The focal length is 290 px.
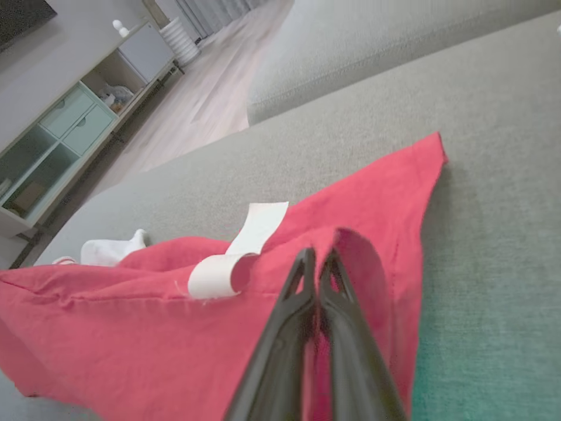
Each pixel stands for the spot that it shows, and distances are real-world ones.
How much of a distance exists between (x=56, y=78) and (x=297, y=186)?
2724 mm

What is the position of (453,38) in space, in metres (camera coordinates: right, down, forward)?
(0.235, -0.236, 0.379)

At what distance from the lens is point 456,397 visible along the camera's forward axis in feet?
0.346

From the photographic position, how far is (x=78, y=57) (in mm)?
2400

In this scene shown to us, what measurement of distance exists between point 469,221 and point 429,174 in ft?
0.114

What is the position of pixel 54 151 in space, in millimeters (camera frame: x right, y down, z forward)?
(-1390, -359, 1936)

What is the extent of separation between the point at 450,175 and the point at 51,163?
2.383 meters

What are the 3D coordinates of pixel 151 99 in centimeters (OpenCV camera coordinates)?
(-119.3, -103.7, 291.9)

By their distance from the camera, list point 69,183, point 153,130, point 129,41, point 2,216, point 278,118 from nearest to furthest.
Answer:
1. point 278,118
2. point 2,216
3. point 69,183
4. point 153,130
5. point 129,41

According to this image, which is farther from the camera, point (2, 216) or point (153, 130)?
point (153, 130)

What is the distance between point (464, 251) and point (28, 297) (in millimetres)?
264

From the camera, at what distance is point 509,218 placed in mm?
135

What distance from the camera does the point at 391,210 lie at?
159 mm

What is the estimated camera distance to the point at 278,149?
301 millimetres

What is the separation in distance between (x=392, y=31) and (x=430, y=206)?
37.6cm

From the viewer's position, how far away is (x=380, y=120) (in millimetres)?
243

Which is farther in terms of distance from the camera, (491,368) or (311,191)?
(311,191)

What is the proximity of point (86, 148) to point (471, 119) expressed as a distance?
2.323 meters

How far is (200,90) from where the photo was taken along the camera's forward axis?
7.252 feet

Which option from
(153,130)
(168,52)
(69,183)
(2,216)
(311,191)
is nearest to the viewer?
(311,191)

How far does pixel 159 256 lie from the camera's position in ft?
0.735

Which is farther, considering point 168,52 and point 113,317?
point 168,52

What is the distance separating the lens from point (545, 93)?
171mm
